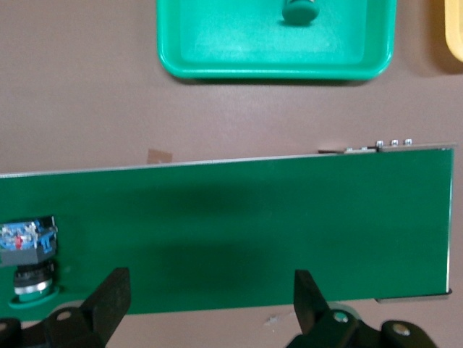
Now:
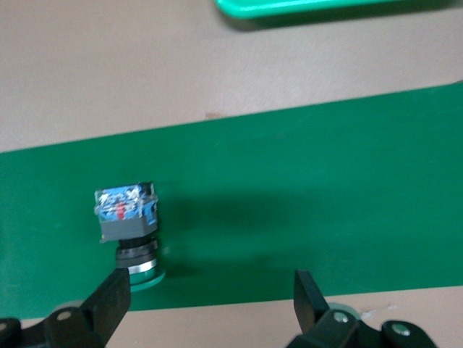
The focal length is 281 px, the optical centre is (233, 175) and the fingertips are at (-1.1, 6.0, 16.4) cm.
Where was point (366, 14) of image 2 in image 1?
[286, 82]
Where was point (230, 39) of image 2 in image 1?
[172, 89]
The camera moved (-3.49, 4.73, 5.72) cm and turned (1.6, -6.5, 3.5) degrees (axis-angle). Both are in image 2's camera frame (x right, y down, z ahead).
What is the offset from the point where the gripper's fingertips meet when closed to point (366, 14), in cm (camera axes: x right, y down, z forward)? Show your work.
Same point in image 1: (286, 82)
Lens distortion: small
Without the rotation = (286, 82) rotated by (-1.6, 6.5, -3.5) degrees = (313, 84)
Shift in y = 84 - 14 = 70 px
Pixels from centre = 84 - 175 = -91 px
Depth = (focal length * move down - pixels from centre * move ahead) / shift = (281 * 4.73 - (-91) * 5.72) / 70 = (1329.13 - (-520.52)) / 70 = 1849.65 / 70 = 26.4 cm
Right of the camera ~ 12.7 cm
Down from the camera ~ -15.2 cm
From the fingertips = (right, down, depth) - fingertips = (12.7, -15.2, 26.4) - (-1.1, 6.0, 16.4) = (13.8, -21.2, 10.0) cm
Would the fingertips close on that exact spot? no
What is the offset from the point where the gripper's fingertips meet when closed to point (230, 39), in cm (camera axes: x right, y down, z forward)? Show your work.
Same point in image 1: (172, 89)
Lens distortion: small
Without the rotation = (172, 89) rotated by (-1.6, 6.5, -3.5) degrees = (200, 102)
Shift in y = 102 - 39 = 63 px
Pixels from centre = 102 - 175 = -73 px
Depth = (focal length * move down - pixels from centre * move ahead) / shift = (281 * 4.73 - (-73) * 5.72) / 63 = (1329.13 - (-417.56)) / 63 = 1746.69 / 63 = 27.7 cm
Right of the camera = (x - centre x) * depth / focal length = (230 - 233) * 27.7 / 281 = -0.3 cm
Down from the camera = (y - centre y) * depth / focal length = (39 - 175) * 27.7 / 281 = -13.4 cm
From the fingertips = (right, down, depth) - fingertips = (-0.3, -13.4, 27.7) - (-1.1, 6.0, 16.4) = (0.8, -19.4, 11.3) cm
Would the fingertips close on that exact spot? no
